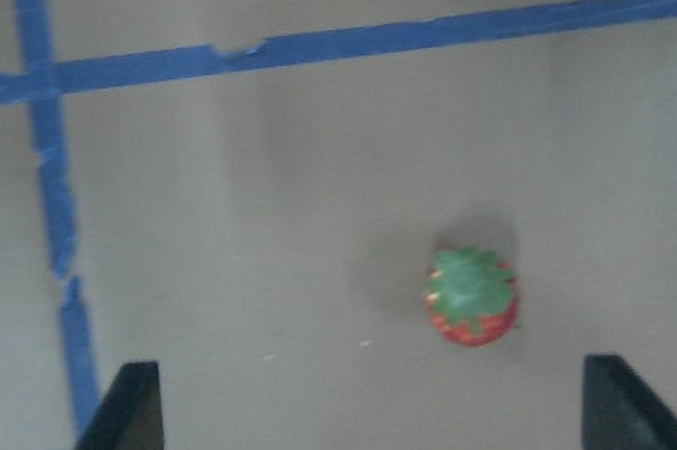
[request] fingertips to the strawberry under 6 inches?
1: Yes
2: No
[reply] 1
